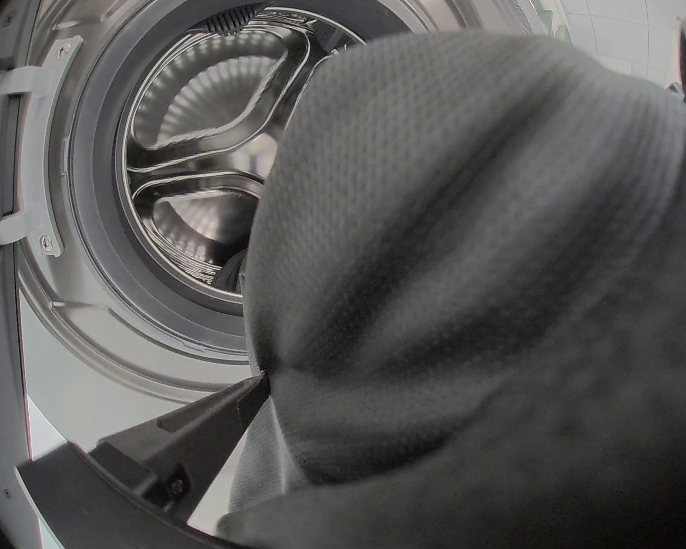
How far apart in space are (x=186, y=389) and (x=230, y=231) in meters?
0.317

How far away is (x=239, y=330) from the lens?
0.193 meters

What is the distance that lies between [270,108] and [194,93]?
136mm

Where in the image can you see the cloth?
(489, 281)

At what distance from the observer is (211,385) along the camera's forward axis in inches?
7.42

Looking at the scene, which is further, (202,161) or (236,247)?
(236,247)

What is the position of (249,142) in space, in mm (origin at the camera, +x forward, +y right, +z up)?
(327, -163, 219)

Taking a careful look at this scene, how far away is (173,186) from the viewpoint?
0.318 m

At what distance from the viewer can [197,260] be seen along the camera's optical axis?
40.5 cm

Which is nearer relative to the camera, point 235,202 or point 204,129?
point 204,129

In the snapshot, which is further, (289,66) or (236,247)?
(236,247)

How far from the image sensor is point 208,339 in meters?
0.164

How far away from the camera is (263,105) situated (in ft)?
1.026

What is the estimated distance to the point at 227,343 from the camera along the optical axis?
174mm

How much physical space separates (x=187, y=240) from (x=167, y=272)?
251 mm

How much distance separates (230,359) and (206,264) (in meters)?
0.310

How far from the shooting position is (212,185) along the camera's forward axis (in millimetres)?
346

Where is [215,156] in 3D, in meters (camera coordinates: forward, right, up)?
(0.317, -0.217, 0.193)
